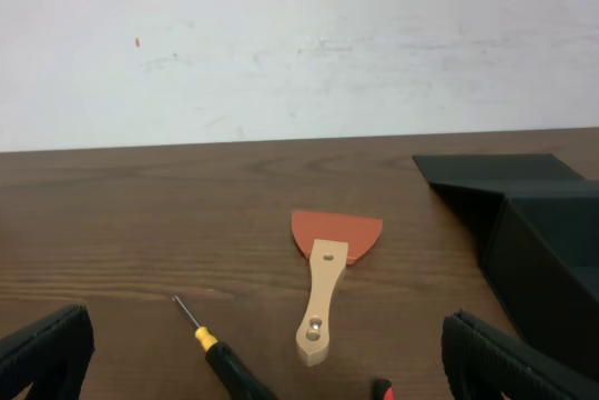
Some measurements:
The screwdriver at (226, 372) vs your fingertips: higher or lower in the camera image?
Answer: Lower
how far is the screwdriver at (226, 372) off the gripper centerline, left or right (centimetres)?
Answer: 2.9 centimetres left
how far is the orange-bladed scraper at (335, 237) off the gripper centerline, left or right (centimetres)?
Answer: 6.6 centimetres right
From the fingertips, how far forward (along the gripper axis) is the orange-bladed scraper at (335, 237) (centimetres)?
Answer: 24.0 centimetres
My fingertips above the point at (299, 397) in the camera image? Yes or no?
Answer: Yes
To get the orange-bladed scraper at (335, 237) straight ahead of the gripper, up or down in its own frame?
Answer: Down
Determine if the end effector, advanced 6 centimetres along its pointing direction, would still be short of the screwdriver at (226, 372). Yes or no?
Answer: Yes
